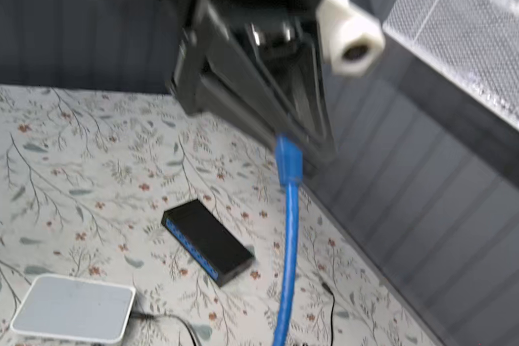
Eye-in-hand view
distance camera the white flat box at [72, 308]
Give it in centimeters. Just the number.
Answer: 36.8
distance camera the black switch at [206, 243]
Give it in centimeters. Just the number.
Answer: 50.3
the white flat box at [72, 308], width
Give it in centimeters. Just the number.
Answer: 7.0
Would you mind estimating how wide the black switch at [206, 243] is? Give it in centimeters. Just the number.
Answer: 6.9
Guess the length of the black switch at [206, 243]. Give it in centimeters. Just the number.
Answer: 14.4
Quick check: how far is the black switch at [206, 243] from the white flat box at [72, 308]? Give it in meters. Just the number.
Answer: 0.181
